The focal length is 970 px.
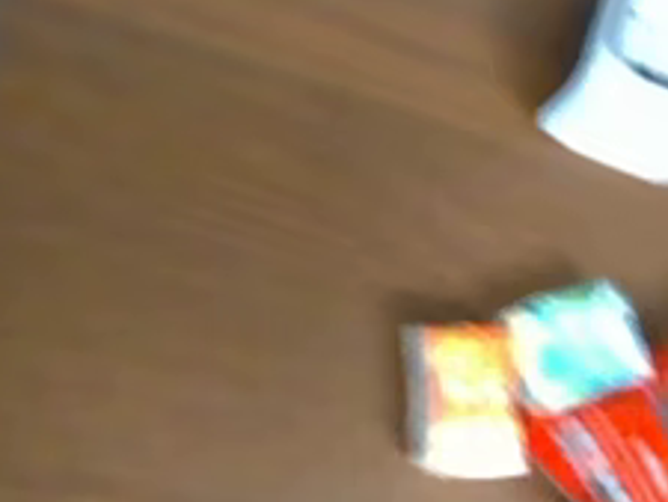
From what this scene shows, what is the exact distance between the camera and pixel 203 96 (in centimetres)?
51.6

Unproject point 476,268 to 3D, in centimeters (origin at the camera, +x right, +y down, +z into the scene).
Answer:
(8.1, 1.1, 55.0)

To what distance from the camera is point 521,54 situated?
0.58 meters

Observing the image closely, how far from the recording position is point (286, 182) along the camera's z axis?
52.3 cm

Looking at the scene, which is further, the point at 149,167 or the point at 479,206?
the point at 479,206

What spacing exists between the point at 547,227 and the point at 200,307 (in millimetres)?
213

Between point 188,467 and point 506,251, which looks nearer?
point 188,467

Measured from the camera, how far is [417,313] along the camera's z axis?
53.4 cm

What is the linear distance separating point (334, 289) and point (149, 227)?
103 millimetres

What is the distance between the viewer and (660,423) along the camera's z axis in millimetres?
542

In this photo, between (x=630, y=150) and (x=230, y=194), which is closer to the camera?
(x=230, y=194)

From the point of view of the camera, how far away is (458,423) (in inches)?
20.81

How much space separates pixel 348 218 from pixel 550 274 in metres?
0.13

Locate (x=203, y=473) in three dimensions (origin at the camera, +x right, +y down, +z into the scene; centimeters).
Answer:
(-6.5, 11.2, 48.1)

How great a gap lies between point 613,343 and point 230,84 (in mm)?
258

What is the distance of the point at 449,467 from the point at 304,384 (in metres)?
0.09

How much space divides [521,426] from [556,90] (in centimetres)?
20.6

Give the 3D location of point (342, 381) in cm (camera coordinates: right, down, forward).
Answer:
(0.5, 7.0, 51.3)

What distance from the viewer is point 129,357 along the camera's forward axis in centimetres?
47.9

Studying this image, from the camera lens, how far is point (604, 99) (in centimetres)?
54.8

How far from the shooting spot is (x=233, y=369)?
0.50 metres
